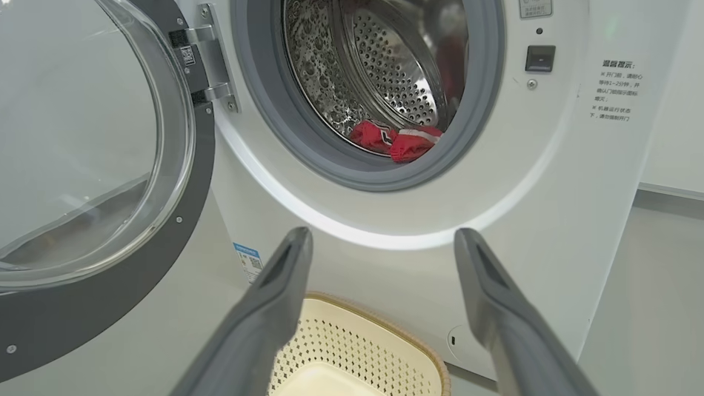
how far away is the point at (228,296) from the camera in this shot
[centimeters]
74.9 cm

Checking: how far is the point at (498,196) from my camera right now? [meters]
0.377 m

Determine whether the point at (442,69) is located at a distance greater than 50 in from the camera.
no

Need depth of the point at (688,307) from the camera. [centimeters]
59.5 cm

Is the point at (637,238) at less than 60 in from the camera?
yes

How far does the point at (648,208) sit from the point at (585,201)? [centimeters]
74.0 cm

